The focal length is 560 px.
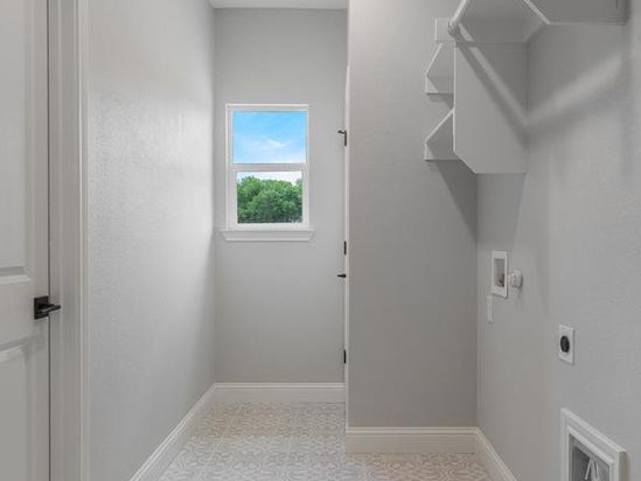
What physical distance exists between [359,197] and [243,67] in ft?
5.05

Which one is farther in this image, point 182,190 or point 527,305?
point 182,190

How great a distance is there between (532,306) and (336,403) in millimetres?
2098

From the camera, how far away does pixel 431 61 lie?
2.66m

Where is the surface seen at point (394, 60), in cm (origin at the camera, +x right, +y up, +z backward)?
(38, 92, -284)

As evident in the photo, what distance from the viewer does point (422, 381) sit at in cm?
285

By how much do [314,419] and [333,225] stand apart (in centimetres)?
128

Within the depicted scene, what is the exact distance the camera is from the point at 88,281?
6.21 ft

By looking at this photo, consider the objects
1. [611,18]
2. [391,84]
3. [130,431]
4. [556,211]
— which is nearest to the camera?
[611,18]

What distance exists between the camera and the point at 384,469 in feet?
8.71

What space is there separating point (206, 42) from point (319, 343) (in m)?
2.10

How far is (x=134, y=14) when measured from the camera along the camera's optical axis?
236 centimetres

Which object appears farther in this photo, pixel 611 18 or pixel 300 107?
pixel 300 107

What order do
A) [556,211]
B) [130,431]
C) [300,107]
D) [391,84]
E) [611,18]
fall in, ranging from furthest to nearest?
[300,107]
[391,84]
[130,431]
[556,211]
[611,18]

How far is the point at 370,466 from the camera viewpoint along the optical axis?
270 cm

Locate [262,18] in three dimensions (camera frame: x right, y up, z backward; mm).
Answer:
(-386, 1506, -3824)

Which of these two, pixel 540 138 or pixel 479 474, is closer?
pixel 540 138

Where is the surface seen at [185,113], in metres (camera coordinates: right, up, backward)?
(-0.73, 0.69, -3.12)

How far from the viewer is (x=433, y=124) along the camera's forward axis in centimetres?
284

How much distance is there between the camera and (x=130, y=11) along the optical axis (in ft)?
7.58

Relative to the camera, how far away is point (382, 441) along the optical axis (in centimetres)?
286

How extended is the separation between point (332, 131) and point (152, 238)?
5.49ft

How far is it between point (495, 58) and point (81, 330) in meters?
1.74
